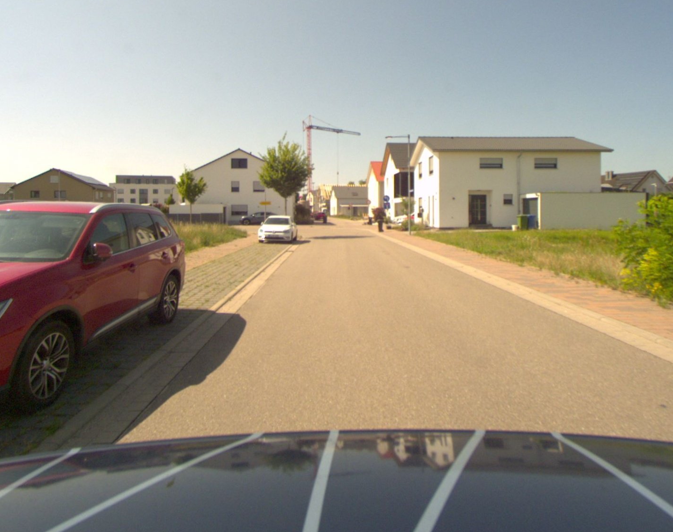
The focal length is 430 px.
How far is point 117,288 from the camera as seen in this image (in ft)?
15.0

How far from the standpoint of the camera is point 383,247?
19746mm

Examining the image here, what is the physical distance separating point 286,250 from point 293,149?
11.3m

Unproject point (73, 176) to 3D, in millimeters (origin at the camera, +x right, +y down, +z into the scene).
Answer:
(-46957, -16095, 75655)

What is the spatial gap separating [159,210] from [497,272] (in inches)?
2150

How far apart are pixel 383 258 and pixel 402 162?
34.5 m

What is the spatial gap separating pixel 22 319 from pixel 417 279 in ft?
28.5

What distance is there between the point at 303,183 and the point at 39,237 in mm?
24944

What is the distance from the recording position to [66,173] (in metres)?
75.3

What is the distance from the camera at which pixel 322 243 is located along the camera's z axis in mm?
23744

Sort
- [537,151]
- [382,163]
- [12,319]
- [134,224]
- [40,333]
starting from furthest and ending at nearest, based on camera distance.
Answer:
[382,163] > [537,151] > [134,224] > [40,333] > [12,319]

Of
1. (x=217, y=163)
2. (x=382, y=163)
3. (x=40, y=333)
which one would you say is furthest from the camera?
(x=382, y=163)

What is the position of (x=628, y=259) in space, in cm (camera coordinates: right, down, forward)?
(538, -15, 798)

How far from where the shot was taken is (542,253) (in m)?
15.1

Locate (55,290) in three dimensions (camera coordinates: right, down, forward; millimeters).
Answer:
(-2372, 197, 3698)

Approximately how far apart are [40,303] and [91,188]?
85508 millimetres

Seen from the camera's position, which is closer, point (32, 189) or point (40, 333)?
point (40, 333)

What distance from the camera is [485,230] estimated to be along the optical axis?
29.2m

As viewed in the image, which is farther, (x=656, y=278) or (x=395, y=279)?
(x=395, y=279)

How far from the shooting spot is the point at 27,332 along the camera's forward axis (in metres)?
3.26

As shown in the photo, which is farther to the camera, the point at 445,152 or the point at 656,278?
the point at 445,152

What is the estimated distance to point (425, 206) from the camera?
35.0 m

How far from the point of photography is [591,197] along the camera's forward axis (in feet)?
91.1
